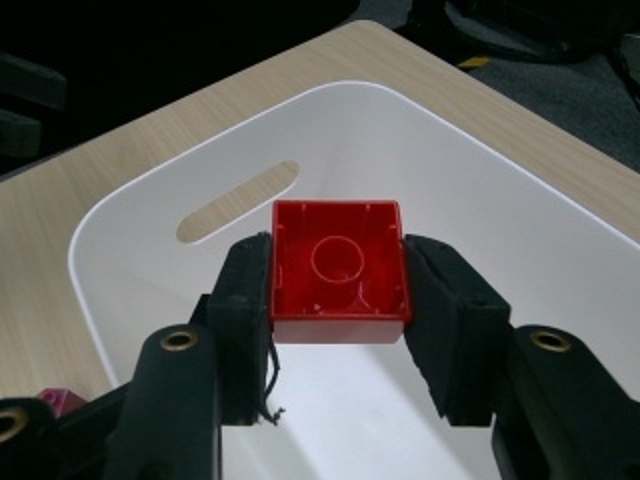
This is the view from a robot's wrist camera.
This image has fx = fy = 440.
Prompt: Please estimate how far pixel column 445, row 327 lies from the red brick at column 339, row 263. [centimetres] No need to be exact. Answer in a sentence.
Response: My estimate is 4 cm.

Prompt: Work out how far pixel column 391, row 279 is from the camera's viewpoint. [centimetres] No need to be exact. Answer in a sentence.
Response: It's roughly 10 cm from the lens.

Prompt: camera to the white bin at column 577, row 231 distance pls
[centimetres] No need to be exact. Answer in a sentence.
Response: It's about 18 cm away.

